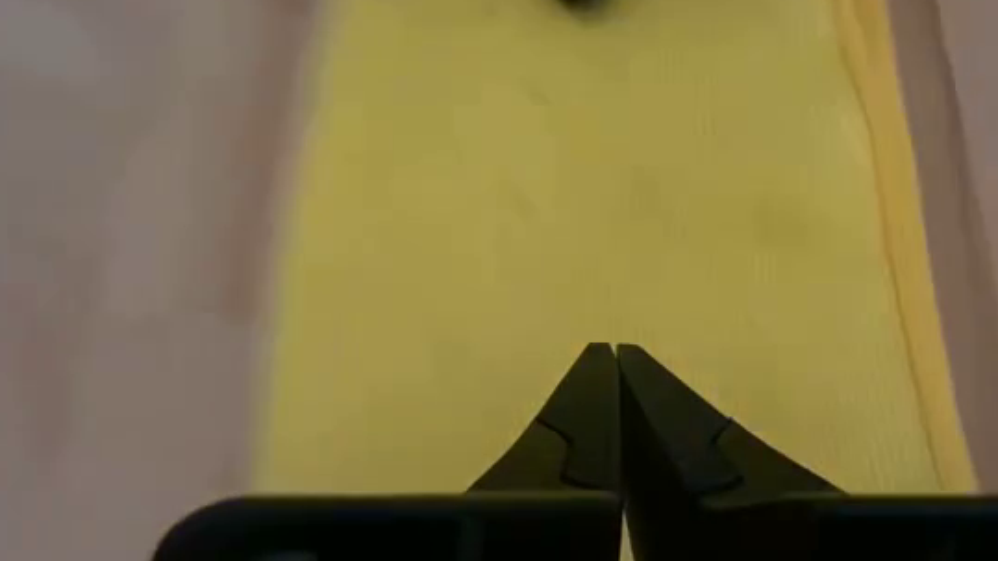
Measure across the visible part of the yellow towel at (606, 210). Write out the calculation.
True size ≈ 16.1 cm
Opposite edges: (293, 210), (917, 210)
Size in pixels = 917 - 293 = 624 px
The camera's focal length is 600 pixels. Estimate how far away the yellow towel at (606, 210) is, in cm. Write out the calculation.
Distance = focal length * true size / size in pixels = 600 * 16.1 / 624 = 15.5 cm
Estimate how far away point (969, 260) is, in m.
0.141
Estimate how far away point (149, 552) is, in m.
0.140
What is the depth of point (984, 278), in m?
0.139
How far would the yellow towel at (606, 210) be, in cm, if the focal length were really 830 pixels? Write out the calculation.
Distance = focal length * true size / size in pixels = 830 * 16.1 / 624 = 21.4 cm
